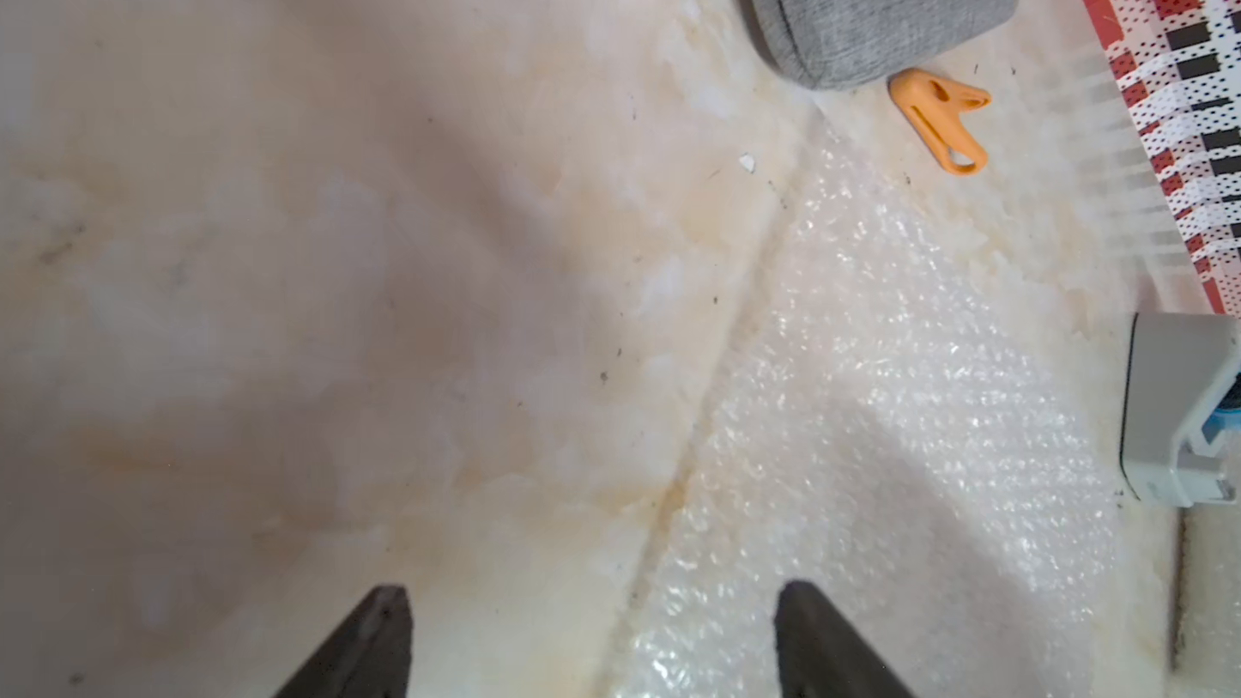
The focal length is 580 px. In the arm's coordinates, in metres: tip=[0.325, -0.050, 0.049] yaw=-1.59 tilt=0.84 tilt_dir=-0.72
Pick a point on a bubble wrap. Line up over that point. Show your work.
Bubble wrap: pixel (898, 474)
Spot straight below the gripper: (484, 556)
Gap right in the image: about 0.169 m
Gap up in the image: about 0.000 m
Image right, in the arm's axes = (cos(yaw), sin(yaw)) = (cos(-1.59), sin(-1.59)) = (-0.019, -1.000)
Image up, in the arm's axes = (-sin(yaw), cos(yaw)) = (1.000, -0.019)
Move = gap right * image right + gap up * image up = 0.169 * (-0.019, -1.000) + 0.000 * (1.000, -0.019) = (-0.003, -0.169) m
Target = tip + move = (0.325, -0.050) + (-0.003, -0.169) = (0.322, -0.219) m
Length of the move = sqrt((-0.003)^2 + (-0.169)^2) = 0.169 m
Lined up to begin with (within 0.02 m)? 0.169 >= 0.02, so no
